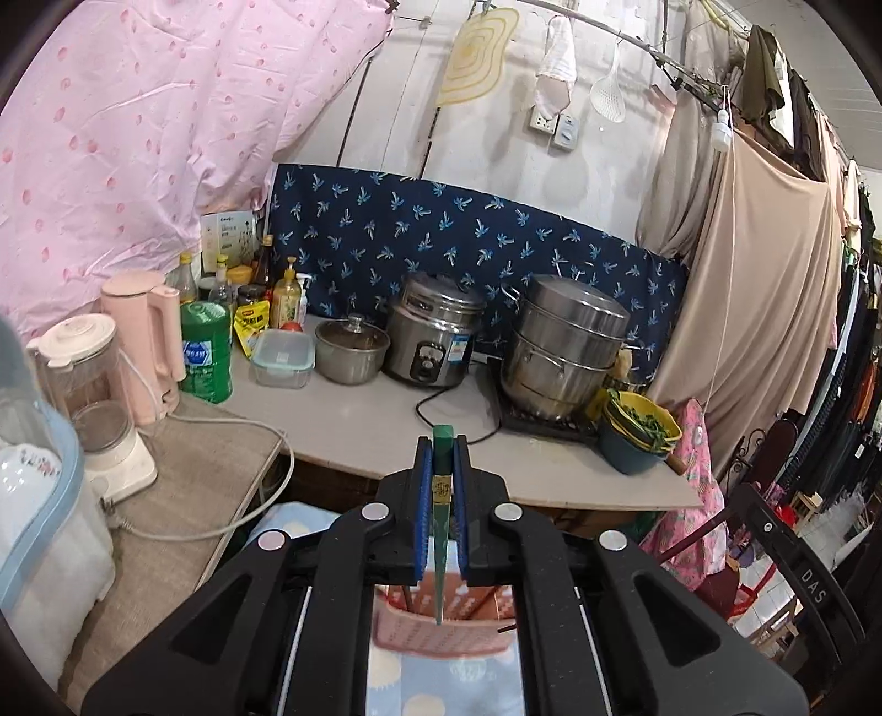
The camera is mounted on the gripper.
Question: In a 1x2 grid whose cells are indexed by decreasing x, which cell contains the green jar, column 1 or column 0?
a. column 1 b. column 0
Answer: a.

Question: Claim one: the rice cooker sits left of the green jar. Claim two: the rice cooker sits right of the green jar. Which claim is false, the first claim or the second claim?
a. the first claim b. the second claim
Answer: a.

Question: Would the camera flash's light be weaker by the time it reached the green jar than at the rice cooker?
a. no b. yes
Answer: a.

